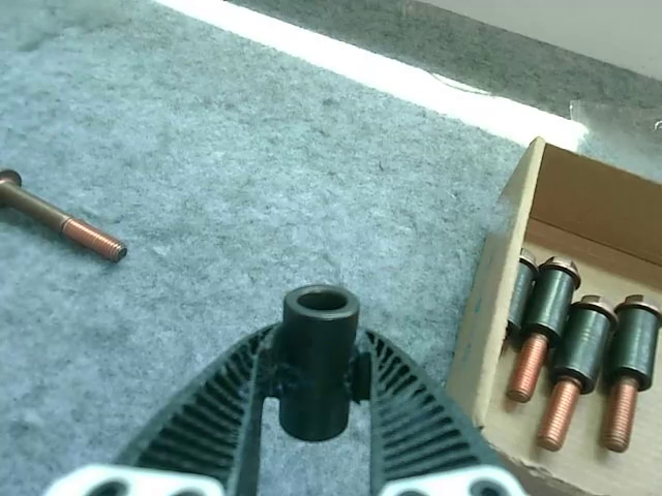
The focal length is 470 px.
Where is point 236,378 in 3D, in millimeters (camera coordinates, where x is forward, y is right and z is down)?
(98, -22, 27)

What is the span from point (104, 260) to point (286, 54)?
0.197 meters

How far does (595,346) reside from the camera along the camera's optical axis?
198mm

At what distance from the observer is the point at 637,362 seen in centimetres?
19.7

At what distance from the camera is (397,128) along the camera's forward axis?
0.976 ft

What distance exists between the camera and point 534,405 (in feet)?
0.647

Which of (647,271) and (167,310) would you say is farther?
(647,271)

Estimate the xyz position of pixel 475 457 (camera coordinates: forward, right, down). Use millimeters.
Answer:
(78, 22, 35)

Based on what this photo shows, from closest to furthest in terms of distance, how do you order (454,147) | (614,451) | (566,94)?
(614,451) → (454,147) → (566,94)

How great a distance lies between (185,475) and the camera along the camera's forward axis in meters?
0.073

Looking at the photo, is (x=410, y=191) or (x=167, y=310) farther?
(x=410, y=191)

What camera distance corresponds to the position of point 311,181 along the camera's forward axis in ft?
0.848

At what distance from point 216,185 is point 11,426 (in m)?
0.136

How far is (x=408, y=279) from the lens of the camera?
0.228m

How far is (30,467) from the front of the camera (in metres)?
0.159

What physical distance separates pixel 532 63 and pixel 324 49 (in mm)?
166

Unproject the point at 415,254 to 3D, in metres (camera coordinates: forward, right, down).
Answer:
(0.238, 0.037, 0.003)

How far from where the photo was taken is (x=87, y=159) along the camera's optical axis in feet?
0.802

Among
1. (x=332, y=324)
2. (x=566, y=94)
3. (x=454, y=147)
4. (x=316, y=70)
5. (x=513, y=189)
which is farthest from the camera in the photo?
(x=566, y=94)

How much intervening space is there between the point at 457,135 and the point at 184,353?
0.212 m

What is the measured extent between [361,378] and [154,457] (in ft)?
0.167

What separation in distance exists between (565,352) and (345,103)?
0.650ft
